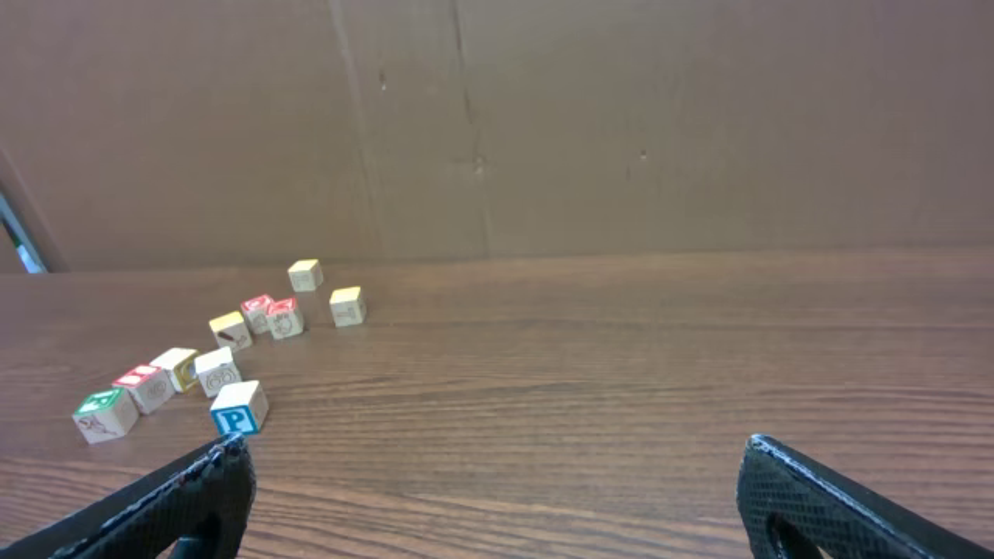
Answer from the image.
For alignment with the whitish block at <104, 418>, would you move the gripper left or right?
left
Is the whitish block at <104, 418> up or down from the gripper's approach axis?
down
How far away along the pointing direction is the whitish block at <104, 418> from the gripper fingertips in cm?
24.7
